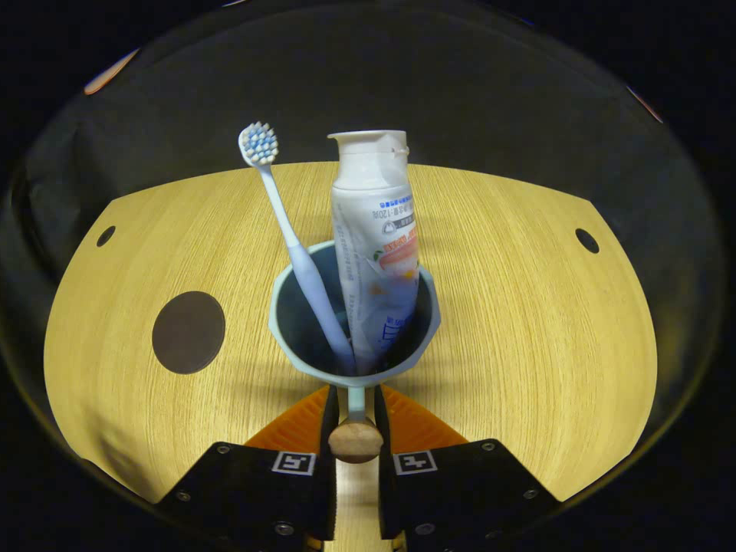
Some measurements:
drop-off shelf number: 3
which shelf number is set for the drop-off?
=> the drop-off is set to shelf number 3.
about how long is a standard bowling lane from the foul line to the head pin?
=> it's 60 feet, or about 18.3 meters.
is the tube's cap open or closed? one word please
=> closed
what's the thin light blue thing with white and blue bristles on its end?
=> it's a toothbrush.
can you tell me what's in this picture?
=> a gripper is holding a light blue cup with a toothbrush and a white tube in it, over a wooden surface with dark round spots.
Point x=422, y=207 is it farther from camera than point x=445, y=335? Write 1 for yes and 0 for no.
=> 1
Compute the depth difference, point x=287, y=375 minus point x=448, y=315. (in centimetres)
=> Around -4.1 cm, I think.
